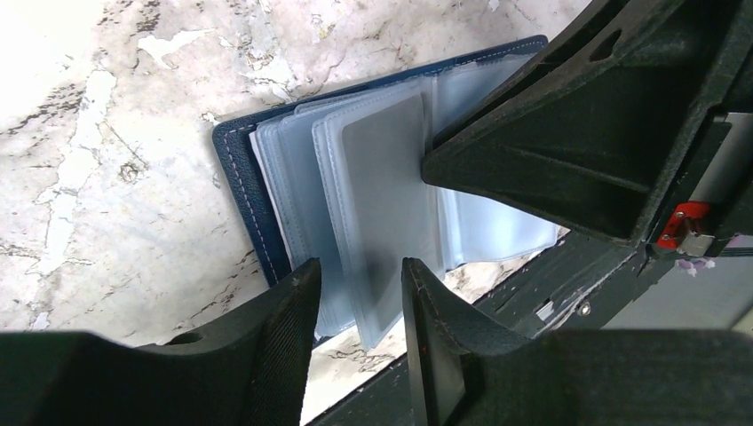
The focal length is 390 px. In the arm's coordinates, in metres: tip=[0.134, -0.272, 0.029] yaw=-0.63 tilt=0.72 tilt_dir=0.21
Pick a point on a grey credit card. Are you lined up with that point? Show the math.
Grey credit card: at (382, 177)
Where the gripper would land if lowered vertically: (361, 265)
Gap right in the image ≈ 0.011 m
Gap up in the image ≈ 0.033 m
Image right, in the arm's axes = (cos(yaw), sin(yaw)) = (cos(-0.63), sin(-0.63)) = (0.808, -0.589)
Image up, in the arm's axes = (-sin(yaw), cos(yaw)) = (0.589, 0.808)
Move = gap right × image right + gap up × image up = 0.011 × (0.808, -0.589) + 0.033 × (0.589, 0.808) = (0.028, 0.020) m
Target = tip + move = (0.134, -0.272) + (0.028, 0.020) = (0.162, -0.252) m
Distance to move = √(0.028² + 0.020²) = 0.034 m
Lined up (within 0.02 m)? 0.034 ≥ 0.02, so no
